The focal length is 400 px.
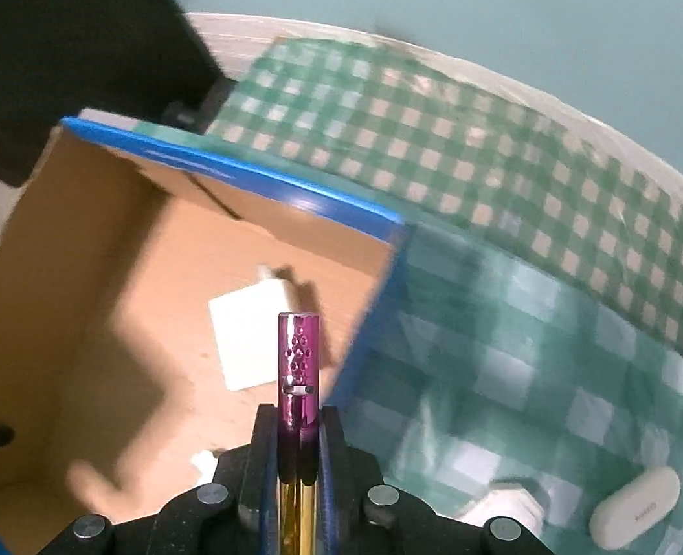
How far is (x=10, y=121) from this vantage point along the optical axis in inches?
20.37

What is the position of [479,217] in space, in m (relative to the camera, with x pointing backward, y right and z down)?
(-0.598, 0.217, -0.096)

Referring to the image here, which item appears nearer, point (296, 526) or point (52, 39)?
point (296, 526)

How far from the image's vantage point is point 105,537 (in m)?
0.052

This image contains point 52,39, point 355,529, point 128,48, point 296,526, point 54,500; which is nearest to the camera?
point 355,529

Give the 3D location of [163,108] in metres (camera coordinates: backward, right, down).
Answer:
(-0.896, -0.444, -0.450)

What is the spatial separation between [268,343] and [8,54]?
73.9cm

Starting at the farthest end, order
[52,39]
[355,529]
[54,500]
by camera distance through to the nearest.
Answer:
[52,39] → [54,500] → [355,529]

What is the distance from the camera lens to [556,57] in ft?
1.621

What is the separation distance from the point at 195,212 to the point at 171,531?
26.5 centimetres

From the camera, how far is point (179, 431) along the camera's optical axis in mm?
249

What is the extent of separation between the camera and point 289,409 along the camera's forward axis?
0.105 meters

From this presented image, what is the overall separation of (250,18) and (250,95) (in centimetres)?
21.7

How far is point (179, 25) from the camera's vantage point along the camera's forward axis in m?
0.789

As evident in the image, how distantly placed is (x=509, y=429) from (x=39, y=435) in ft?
1.223

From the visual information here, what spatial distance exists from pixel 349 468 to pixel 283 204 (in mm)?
134

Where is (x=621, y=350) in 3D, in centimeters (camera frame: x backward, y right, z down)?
(-22.0, 19.3, 4.3)

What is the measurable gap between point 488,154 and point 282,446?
629mm

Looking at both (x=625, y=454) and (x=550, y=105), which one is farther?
(x=550, y=105)

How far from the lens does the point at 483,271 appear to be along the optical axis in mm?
248

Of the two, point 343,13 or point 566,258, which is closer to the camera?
point 566,258

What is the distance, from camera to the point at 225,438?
0.244 metres

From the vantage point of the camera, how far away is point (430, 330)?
9.65 inches
